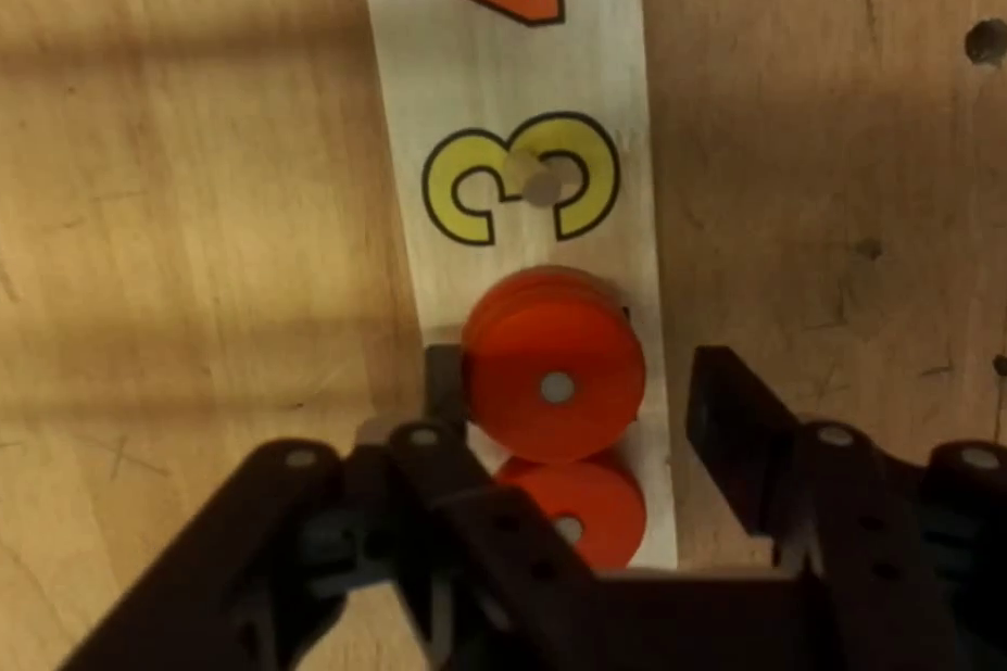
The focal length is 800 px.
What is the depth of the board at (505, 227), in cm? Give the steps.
Actual span ≈ 5.7 cm
Endpoints: (403, 234), (654, 219)
Span in the image = √((654 - 403)² + (234 - 219)²) = 251 px
Distance = focal length × actual span / span in the image = 800 × 5.7 / 251 = 18.2 cm
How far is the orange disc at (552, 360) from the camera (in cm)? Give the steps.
Actual span ≈ 4.1 cm
Endpoints: (542, 270), (564, 462)
Span in the image = √((564 - 542)² + (462 - 270)²) = 193 px
Distance = focal length × actual span / span in the image = 800 × 4.1 / 193 = 17.0 cm
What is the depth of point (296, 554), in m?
0.104
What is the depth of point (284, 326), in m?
0.190
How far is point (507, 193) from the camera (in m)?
0.179
